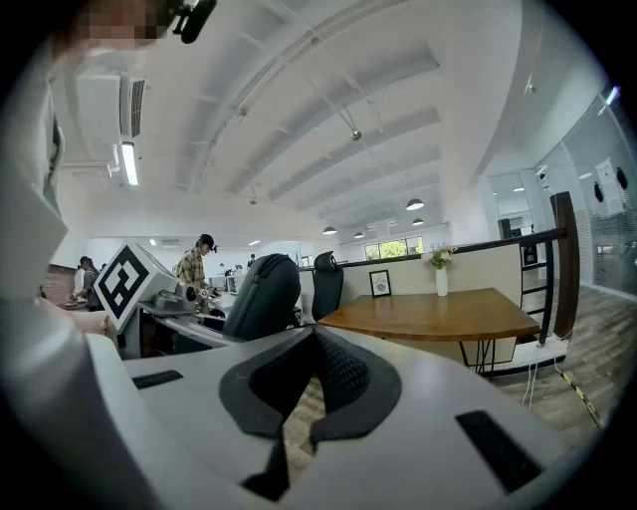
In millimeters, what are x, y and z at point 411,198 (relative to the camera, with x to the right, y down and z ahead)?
(3659, -2072, 5061)

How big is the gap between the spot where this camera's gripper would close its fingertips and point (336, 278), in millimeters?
1095

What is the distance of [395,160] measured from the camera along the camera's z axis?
3.57m

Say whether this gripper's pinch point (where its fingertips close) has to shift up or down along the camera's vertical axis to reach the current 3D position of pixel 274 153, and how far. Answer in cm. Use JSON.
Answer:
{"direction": "up", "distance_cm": 227.0}

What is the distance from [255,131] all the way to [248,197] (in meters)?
2.33

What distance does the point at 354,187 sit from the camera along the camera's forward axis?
462.9cm

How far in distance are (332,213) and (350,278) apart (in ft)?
17.21

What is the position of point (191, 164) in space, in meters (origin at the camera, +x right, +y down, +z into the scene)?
(-2.696, -1.886, 2.398)

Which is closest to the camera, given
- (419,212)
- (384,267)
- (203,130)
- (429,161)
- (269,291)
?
(269,291)

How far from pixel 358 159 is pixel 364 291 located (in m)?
3.75

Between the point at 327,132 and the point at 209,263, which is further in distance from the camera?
the point at 209,263

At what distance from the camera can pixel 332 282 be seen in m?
1.22

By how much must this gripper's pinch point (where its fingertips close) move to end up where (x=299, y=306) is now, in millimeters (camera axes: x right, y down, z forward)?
(-193, 555, 1521)

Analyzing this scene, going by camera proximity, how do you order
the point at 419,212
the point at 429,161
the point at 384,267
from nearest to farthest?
1. the point at 384,267
2. the point at 429,161
3. the point at 419,212

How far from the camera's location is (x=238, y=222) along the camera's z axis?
14.070ft

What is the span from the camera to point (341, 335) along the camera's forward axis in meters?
0.10

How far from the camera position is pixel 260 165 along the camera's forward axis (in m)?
3.27

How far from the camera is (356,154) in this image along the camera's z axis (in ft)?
11.16

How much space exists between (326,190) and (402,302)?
4.74 meters

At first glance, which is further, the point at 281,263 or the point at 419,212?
the point at 419,212

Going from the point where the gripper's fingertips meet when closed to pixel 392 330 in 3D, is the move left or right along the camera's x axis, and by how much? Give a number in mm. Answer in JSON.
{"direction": "right", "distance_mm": 332}

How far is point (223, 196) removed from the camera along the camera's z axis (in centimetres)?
394.3

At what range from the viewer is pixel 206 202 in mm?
3601

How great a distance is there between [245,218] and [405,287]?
4.71 meters

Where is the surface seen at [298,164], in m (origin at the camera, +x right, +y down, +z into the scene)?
(-0.495, -2.318, 3.635)

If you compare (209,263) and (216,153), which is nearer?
(216,153)

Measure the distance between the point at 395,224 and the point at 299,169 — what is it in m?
4.35
